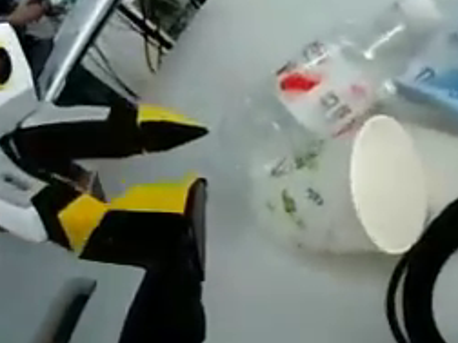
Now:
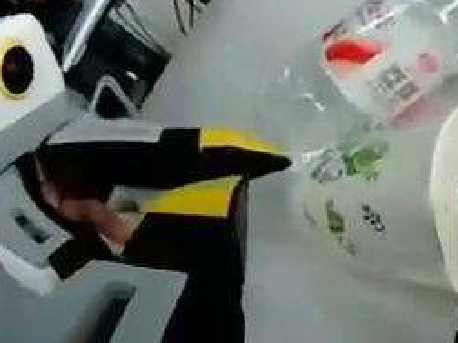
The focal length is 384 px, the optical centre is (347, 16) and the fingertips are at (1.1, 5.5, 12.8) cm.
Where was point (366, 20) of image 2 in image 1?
[310, 59]
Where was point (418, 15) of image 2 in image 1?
[349, 54]
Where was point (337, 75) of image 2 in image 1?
[288, 101]
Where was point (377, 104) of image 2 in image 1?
[320, 123]
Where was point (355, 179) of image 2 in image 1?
[302, 171]
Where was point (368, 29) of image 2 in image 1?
[311, 65]
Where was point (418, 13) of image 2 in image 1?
[349, 53]
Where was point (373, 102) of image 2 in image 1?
[317, 122]
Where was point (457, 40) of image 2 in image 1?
[380, 73]
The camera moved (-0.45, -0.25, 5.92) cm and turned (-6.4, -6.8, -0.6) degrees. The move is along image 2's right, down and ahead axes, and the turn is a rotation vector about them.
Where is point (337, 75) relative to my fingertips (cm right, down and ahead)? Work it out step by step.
Same point in image 1: (288, 101)
Lens distortion: too large to triangulate
Depth ≈ 18.4 cm
Right of the camera = (x - centre x) × depth / focal length = (337 - 347) × 18.4 / 384 = -0.5 cm
Down from the camera = (y - centre y) × depth / focal length = (75 - 16) × 18.4 / 384 = 2.8 cm
From the fingertips = (right, down, depth) - fingertips = (-0.5, 2.8, 18.4) - (1.1, 5.5, 12.8) = (-1.6, -2.7, 5.6) cm
Between the fingers? no
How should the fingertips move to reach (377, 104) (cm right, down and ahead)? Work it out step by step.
Same point in image 1: (320, 123)
Lens distortion: too large to triangulate
Depth ≈ 18.4 cm
Right of the camera = (x - centre x) × depth / focal length = (377 - 347) × 18.4 / 384 = 1.4 cm
Down from the camera = (y - centre y) × depth / focal length = (104 - 16) × 18.4 / 384 = 4.2 cm
From the fingertips = (right, down, depth) - fingertips = (1.4, 4.2, 18.4) - (1.1, 5.5, 12.8) = (0.3, -1.3, 5.6) cm
Between the fingers? no
